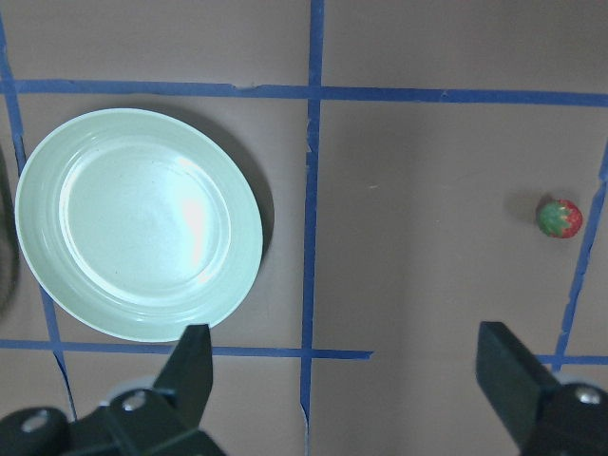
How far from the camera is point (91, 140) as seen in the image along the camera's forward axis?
341mm

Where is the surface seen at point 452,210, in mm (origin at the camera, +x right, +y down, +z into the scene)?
(118, -14, 369)

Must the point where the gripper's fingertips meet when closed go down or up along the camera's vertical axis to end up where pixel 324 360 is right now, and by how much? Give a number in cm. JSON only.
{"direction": "down", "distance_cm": 8.8}

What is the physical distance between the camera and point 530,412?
0.360 ft

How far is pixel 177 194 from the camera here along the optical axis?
361 mm

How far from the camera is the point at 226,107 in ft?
1.129

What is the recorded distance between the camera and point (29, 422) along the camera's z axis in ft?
0.297

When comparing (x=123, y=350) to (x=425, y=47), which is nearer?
(x=425, y=47)

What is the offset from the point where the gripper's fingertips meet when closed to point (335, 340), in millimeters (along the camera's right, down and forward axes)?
(11, 67, 253)

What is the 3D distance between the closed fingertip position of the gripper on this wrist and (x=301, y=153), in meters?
0.220

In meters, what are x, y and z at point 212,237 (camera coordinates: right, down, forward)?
(-0.083, 0.009, 0.372)

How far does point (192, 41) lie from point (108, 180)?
128mm

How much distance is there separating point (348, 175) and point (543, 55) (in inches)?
6.68

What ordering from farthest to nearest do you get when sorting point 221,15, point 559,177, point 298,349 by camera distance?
point 298,349 → point 559,177 → point 221,15

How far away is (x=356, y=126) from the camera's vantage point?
13.69 inches

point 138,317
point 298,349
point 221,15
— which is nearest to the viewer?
point 221,15

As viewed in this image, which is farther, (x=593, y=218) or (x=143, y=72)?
(x=593, y=218)

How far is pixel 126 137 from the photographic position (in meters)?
0.342

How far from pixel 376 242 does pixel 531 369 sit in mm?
267

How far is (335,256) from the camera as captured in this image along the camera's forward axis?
1.260 feet

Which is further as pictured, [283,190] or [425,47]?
[283,190]

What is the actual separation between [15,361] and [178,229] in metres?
0.222

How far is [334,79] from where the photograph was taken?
336 mm

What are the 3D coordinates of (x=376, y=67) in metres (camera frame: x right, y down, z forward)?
(0.049, -0.120, 0.333)

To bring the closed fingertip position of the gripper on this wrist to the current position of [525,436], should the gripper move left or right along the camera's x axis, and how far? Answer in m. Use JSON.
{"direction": "right", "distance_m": 0.042}

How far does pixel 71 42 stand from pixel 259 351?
30.0cm

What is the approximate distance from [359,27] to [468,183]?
5.89 inches
